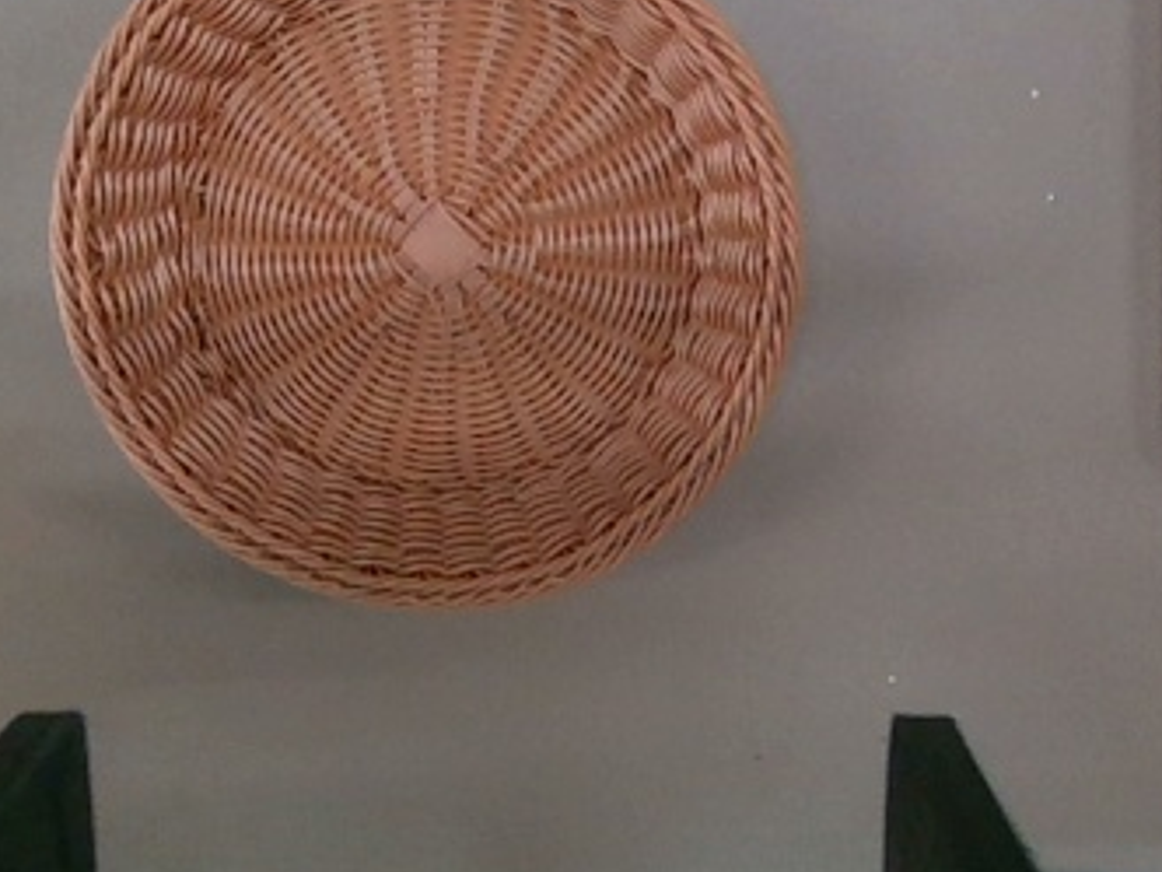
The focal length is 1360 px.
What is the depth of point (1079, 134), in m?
0.58
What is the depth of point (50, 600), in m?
0.62
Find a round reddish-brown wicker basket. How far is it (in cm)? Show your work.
Location: (432, 229)
Opposite edges: (54, 239), (799, 239)
Size in pixels = 799 - 54 = 745 px
True size ≈ 29.0 cm
Distance = focal length × true size / size in pixels = 1360 × 29.0 / 745 = 52.9 cm
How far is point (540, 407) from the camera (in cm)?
58.7
